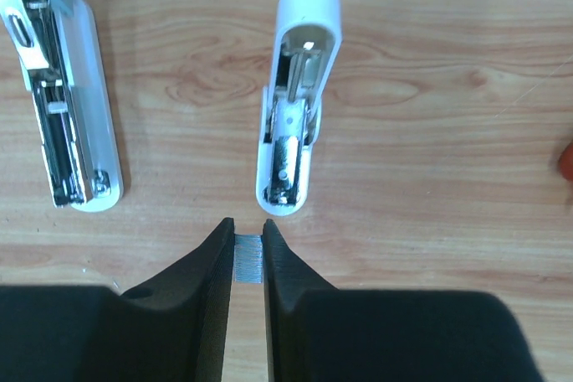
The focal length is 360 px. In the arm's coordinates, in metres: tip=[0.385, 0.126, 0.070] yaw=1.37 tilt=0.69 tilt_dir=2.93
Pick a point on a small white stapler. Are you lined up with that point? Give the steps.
Small white stapler: pixel (48, 17)
Where the gripper would land, going straight down: (251, 198)
Gap right in the image ≈ -0.083 m
Gap up in the image ≈ 0.085 m
Image right, in the arm's axes = (cos(yaw), sin(yaw)) = (cos(1.37), sin(1.37)) = (0.199, 0.980)
Image up, in the arm's axes = (-sin(yaw), cos(yaw)) = (-0.980, 0.199)
Move = gap right · image right + gap up · image up = -0.083 · (0.199, 0.980) + 0.085 · (-0.980, 0.199) = (-0.100, -0.064) m
Goal = tip + move = (0.385, 0.126) + (-0.100, -0.064) = (0.285, 0.062) m
Distance to move = √((-0.100)² + (-0.064)²) = 0.119 m
Lined up (within 0.02 m)? 0.119 ≥ 0.02, so no
